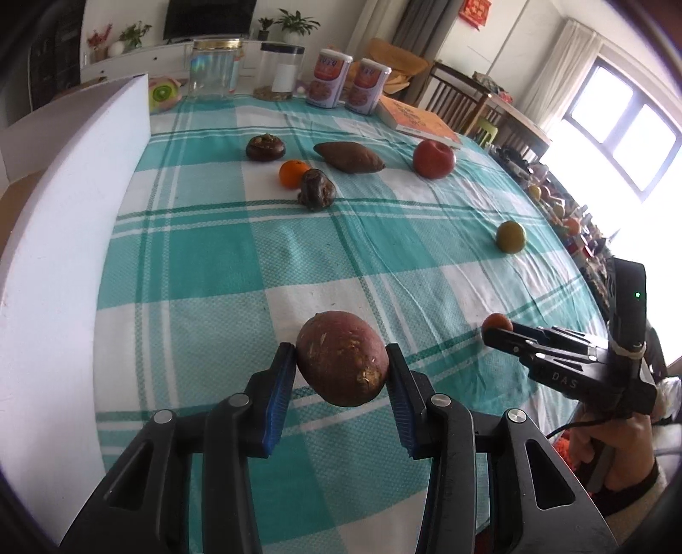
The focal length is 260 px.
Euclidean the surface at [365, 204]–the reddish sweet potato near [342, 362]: 220 mm
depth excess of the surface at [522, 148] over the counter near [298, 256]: 2008 mm
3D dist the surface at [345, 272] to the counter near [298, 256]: 41 mm
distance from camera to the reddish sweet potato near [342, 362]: 94 mm
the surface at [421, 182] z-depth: 355 mm
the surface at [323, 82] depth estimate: 384 mm
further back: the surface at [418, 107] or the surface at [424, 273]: the surface at [418, 107]
